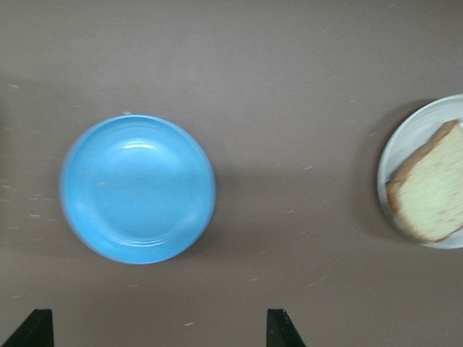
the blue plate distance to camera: 49.5 cm
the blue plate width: 20.2 cm
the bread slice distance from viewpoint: 45.7 cm
